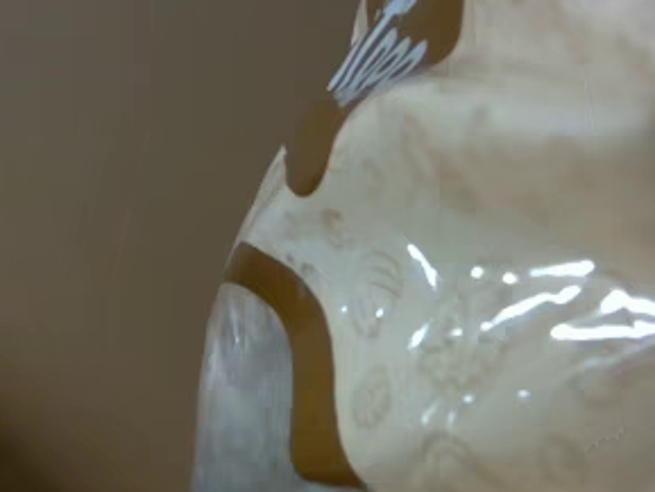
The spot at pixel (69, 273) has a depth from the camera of 63.0 centimetres.
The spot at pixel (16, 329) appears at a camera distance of 71.1 centimetres.
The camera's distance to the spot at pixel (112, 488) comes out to 80.5 centimetres.
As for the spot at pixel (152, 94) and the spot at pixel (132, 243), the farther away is the spot at pixel (132, 243).
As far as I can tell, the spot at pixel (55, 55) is 50.0 centimetres from the camera.
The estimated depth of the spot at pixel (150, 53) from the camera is 46.8 centimetres.
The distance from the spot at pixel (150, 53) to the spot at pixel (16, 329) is 37.4 centimetres.
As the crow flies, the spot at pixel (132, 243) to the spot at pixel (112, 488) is 36.6 centimetres.
